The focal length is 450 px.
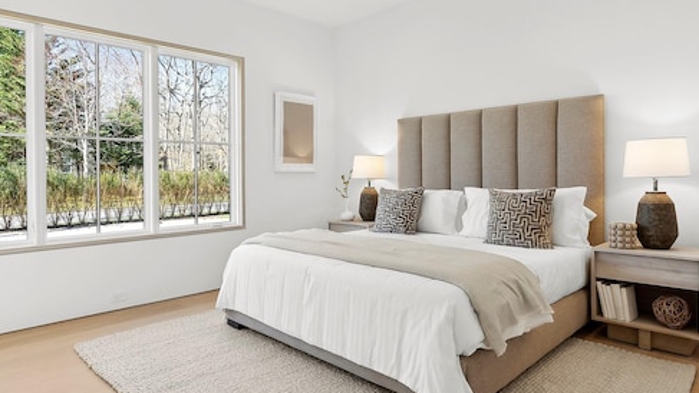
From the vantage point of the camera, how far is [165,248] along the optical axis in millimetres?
4027

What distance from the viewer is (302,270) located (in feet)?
8.72

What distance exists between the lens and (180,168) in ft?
13.7

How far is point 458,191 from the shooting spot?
4043mm

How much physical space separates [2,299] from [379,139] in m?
3.56

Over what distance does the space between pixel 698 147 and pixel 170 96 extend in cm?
414

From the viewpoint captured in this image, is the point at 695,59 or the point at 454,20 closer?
the point at 695,59

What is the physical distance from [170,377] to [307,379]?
2.46 ft

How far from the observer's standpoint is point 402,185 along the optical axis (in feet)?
15.2

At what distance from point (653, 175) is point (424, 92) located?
2.25 meters

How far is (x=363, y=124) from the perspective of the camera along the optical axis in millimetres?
5100

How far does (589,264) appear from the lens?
311cm

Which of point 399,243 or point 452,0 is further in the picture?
point 452,0

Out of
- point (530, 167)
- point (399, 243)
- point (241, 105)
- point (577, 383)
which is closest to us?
point (577, 383)

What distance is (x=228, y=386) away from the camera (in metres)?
2.38

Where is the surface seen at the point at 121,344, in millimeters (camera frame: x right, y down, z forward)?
(-1474, 956, 2929)

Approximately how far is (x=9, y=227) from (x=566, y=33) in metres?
4.47

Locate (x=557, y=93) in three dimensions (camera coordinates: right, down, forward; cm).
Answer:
(166, -82, 362)

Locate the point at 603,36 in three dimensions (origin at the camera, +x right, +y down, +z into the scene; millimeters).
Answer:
(1898, -1200, 3372)

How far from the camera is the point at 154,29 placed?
12.7ft

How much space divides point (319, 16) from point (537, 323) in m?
3.94

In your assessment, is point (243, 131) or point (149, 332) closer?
point (149, 332)

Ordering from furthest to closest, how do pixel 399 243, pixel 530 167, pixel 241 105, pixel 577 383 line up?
pixel 241 105 → pixel 530 167 → pixel 399 243 → pixel 577 383
